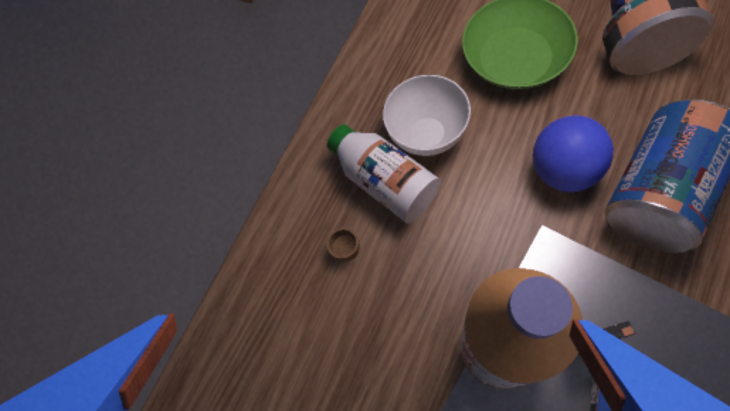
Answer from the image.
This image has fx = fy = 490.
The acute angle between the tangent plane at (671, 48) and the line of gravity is 0 degrees.
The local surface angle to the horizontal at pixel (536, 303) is 0 degrees.
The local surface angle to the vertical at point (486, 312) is 30 degrees.
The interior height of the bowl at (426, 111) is 3.8 centimetres.
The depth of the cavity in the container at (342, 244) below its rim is 1.3 centimetres.
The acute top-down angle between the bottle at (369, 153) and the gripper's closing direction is 41 degrees.
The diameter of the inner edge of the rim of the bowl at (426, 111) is 7.9 centimetres.
